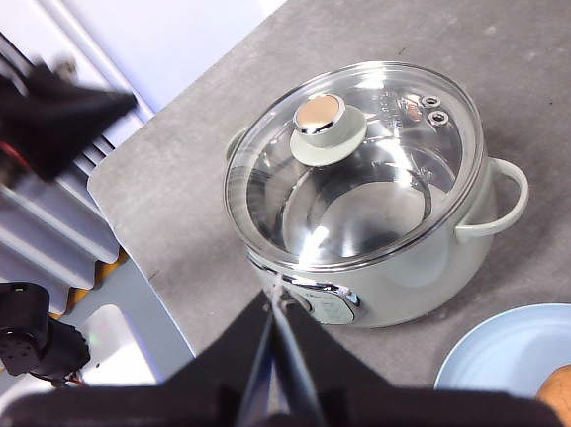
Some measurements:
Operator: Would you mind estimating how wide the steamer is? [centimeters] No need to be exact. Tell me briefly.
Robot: The steamer has a width of 23 centimetres.
